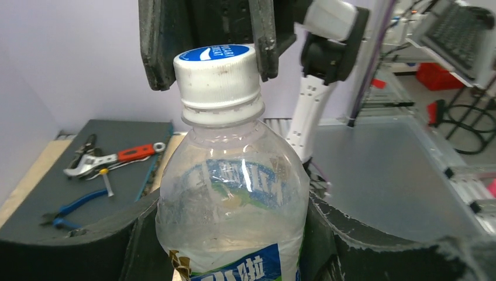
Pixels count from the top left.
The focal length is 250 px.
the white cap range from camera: 3 inches.
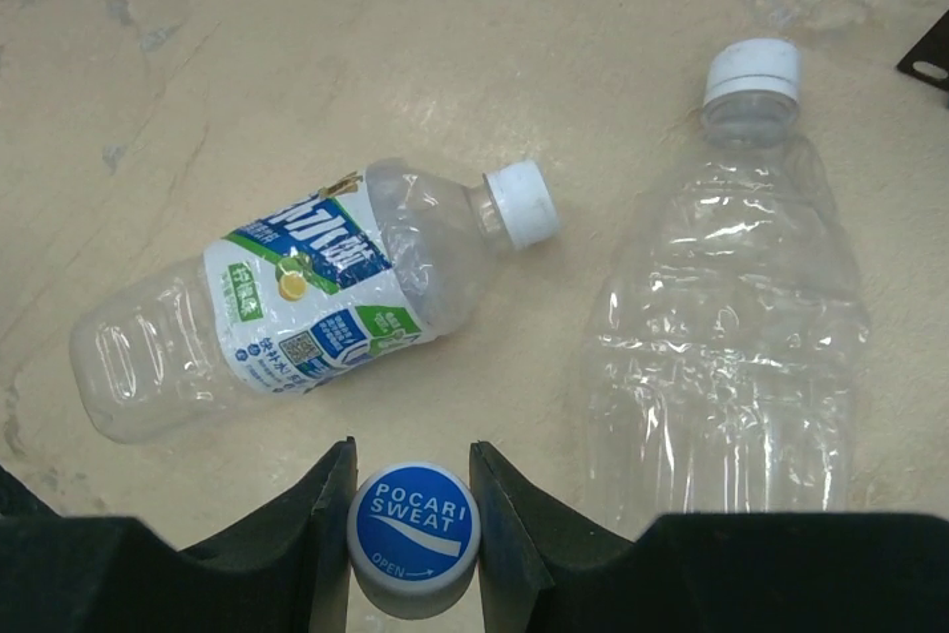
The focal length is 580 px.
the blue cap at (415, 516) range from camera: 4 inches.
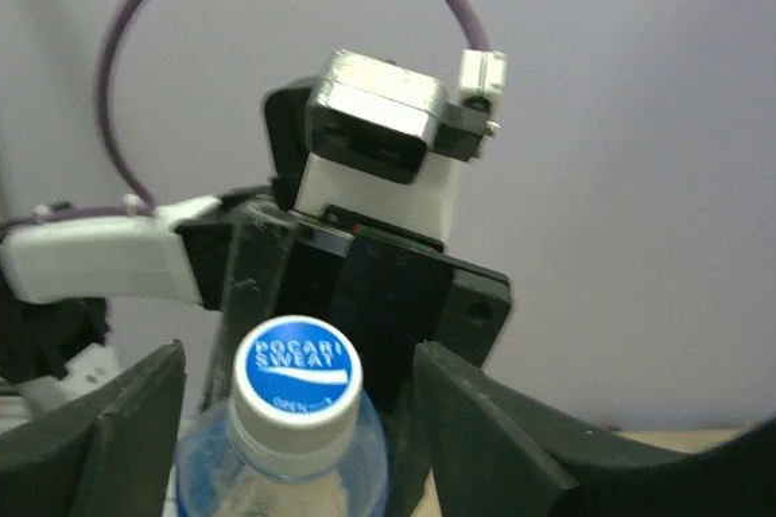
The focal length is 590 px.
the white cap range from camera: 5 inches.
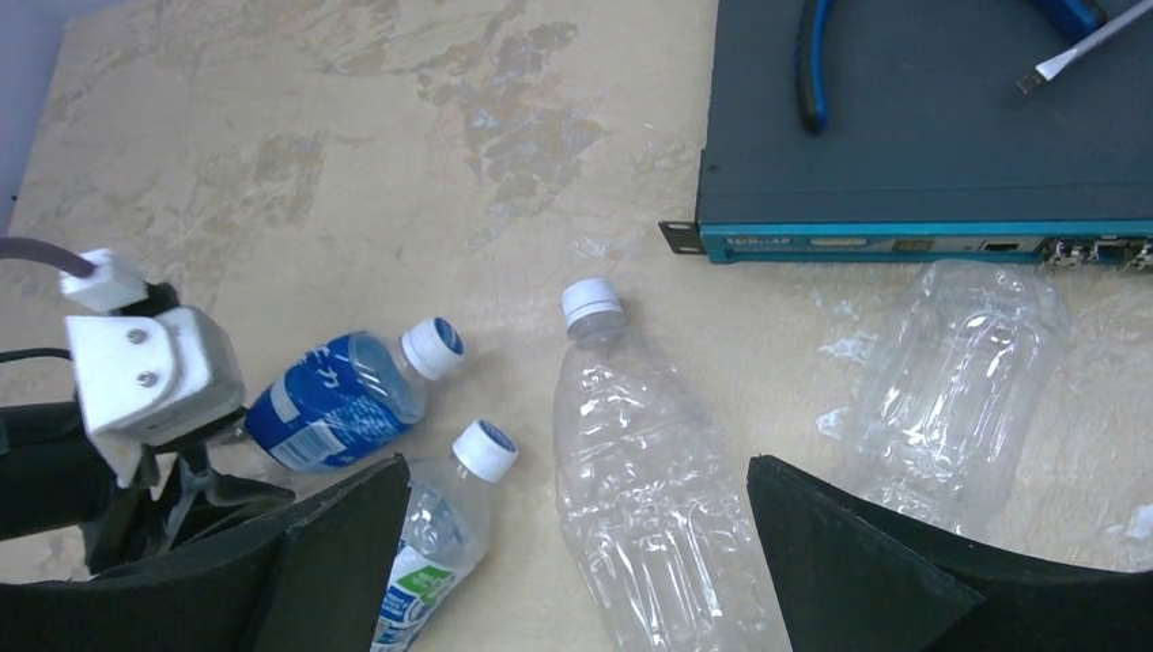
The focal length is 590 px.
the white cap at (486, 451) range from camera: 12 inches.
